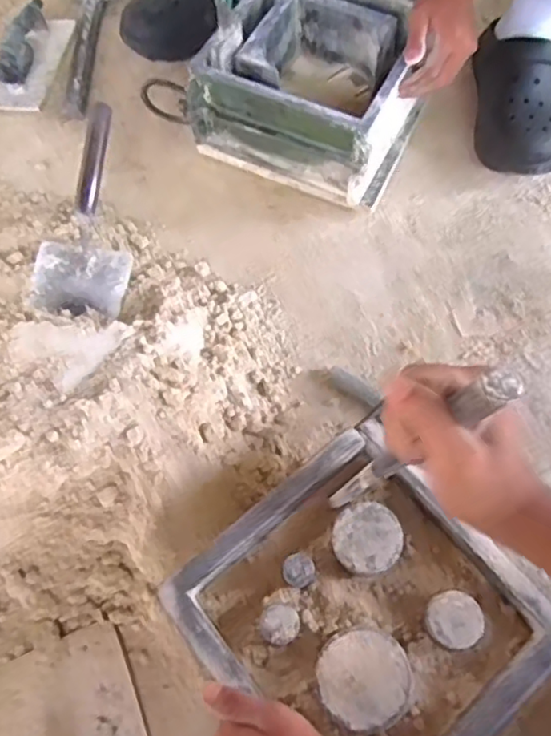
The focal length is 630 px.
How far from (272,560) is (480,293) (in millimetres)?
404

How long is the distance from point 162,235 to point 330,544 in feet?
1.44

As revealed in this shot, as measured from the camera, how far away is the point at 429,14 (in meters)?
0.68

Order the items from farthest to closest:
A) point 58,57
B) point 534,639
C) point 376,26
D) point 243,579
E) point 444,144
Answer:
point 58,57 > point 444,144 > point 376,26 > point 243,579 > point 534,639

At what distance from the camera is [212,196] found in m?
0.81

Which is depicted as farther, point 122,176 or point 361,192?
point 122,176

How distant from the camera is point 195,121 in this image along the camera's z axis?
0.76 meters

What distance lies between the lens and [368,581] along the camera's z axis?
54.8 centimetres

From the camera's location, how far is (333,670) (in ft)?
1.61

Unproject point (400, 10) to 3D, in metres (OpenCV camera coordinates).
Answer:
(0.148, -0.424, 0.737)

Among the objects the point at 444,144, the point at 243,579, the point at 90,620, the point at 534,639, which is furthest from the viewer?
the point at 444,144

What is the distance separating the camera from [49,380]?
637 millimetres

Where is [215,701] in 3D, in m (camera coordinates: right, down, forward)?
(-0.044, 0.245, 0.472)

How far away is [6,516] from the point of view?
595mm

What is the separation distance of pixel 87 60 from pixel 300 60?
316 mm

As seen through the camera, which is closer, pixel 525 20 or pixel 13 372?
pixel 13 372

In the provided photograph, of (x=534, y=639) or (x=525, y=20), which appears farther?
(x=525, y=20)

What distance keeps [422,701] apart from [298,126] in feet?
1.89

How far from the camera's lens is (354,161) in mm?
700

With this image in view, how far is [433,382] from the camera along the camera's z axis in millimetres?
341

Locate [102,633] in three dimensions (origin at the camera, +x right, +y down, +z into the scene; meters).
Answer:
(-0.163, 0.250, 0.607)

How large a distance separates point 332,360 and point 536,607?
0.33 metres

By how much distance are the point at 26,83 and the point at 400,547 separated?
2.644ft
